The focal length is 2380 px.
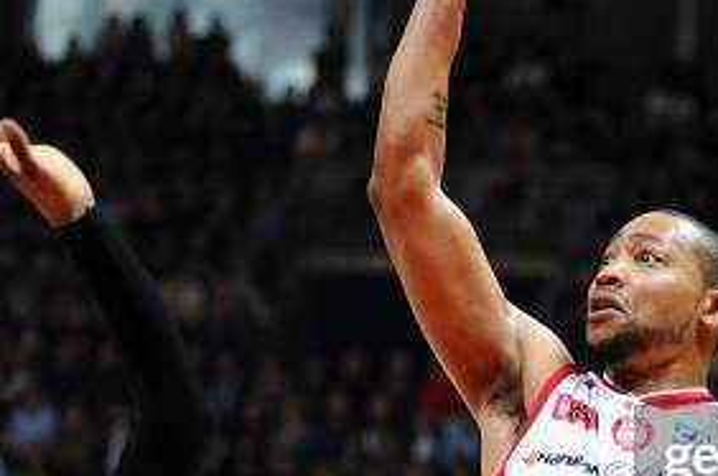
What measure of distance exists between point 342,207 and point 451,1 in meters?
19.8

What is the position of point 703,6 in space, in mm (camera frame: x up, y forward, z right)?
(3052, 31289, 4537)

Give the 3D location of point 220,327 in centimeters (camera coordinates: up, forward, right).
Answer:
(-85, 2280, -132)

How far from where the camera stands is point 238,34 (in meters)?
33.2

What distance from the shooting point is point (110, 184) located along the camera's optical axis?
26003 mm

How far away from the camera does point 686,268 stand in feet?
17.8

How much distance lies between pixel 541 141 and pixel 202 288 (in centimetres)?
434

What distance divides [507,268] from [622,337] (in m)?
18.5

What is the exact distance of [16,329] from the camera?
23176mm

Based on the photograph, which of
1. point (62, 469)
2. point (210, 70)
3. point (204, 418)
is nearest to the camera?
point (204, 418)

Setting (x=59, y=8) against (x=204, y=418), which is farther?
(x=59, y=8)

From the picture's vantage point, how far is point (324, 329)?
85.2ft

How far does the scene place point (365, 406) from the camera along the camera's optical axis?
21386 millimetres

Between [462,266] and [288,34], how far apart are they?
91.7ft

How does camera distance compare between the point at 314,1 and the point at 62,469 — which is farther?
the point at 314,1

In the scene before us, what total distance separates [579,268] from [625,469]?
16.9 meters

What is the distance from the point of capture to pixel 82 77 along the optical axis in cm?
2864

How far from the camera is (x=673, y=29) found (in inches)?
1254

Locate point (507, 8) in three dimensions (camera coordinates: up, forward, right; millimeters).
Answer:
(3114, 32451, 2024)

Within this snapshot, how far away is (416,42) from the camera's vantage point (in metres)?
5.56

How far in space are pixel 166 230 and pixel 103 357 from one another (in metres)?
2.89

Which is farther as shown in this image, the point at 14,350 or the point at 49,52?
the point at 49,52

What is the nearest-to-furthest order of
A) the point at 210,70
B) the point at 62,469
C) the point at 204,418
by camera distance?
1. the point at 204,418
2. the point at 62,469
3. the point at 210,70
